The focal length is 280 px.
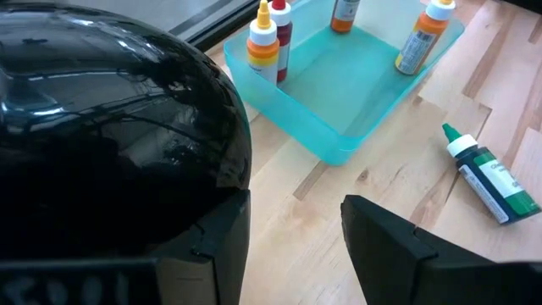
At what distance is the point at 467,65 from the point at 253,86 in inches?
12.79

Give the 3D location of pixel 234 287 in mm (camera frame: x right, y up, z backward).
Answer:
(-12, -40, -82)

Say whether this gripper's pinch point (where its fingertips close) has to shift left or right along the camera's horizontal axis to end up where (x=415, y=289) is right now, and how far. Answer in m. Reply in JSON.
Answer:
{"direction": "right", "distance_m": 0.022}

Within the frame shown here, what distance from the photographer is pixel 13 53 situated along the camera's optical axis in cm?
7.0

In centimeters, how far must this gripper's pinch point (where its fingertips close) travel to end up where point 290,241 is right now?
16.2

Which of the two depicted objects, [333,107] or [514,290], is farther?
[333,107]

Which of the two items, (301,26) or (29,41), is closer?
(29,41)

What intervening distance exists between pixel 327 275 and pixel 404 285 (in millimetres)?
195

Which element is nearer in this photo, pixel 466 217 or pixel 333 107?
pixel 466 217

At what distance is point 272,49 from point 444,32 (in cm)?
22.6

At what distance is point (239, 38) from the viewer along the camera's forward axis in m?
0.307

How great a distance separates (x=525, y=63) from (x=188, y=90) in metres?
0.522

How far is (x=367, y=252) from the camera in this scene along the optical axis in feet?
0.275

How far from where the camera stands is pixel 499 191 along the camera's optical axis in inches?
10.35

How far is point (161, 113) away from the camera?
0.276 ft

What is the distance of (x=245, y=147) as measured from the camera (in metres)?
0.109

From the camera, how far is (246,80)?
0.991ft

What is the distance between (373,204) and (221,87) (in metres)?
0.069

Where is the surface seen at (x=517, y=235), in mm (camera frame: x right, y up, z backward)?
(243, -80, -270)

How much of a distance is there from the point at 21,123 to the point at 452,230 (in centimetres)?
32.6

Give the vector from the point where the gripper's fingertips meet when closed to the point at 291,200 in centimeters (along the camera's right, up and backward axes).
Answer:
(0.9, -2.7, -17.1)

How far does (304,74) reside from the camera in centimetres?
37.5

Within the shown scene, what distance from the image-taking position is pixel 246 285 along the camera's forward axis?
23.8 centimetres

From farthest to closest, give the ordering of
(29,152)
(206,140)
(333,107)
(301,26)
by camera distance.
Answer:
(301,26), (333,107), (206,140), (29,152)

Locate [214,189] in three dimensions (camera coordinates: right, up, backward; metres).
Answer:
(-0.020, -0.012, -0.096)

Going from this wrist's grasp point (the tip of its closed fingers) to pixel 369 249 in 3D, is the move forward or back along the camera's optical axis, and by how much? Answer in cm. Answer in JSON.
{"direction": "back", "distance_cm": 2.7}

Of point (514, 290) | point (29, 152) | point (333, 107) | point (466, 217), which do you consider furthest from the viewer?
point (333, 107)
